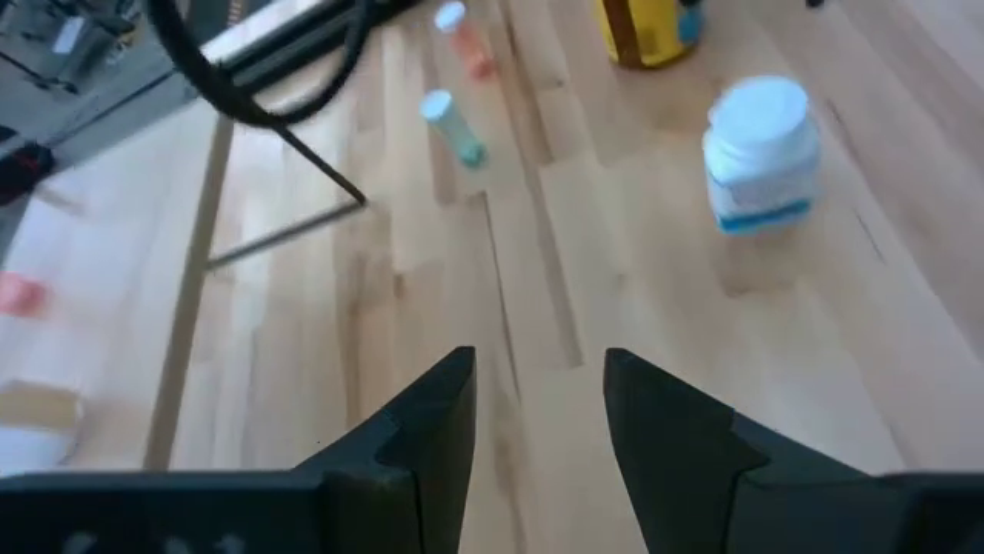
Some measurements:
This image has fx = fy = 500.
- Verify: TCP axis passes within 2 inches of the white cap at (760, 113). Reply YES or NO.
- NO.
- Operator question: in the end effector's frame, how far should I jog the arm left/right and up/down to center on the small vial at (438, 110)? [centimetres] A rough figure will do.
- Move the gripper 5 centimetres left and 5 centimetres up.
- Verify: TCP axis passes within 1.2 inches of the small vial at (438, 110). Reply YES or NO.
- NO.
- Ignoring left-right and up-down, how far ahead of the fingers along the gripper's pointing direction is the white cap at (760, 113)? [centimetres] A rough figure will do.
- Around 14 centimetres forward.
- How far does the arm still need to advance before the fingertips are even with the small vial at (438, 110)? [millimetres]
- Close to 278 millimetres.
